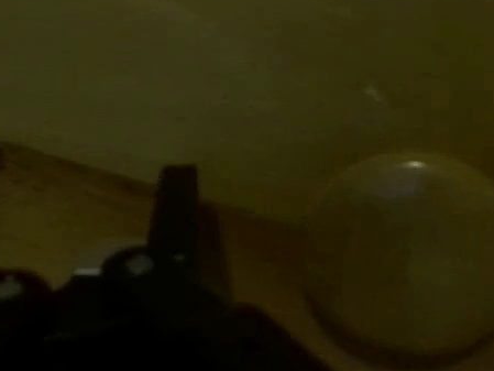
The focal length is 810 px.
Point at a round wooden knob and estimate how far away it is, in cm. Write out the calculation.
Location: (417, 263)
Opposite edges: (403, 152), (423, 360)
Size in the image = sqrt((423 - 403)**2 + (360 - 152)**2) = 209 px
True size ~ 4.6 cm
Depth = focal length * true size / size in the image = 810 * 4.6 / 209 = 17.8 cm
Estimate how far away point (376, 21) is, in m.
0.15
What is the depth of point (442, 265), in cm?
16.7
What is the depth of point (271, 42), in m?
0.16
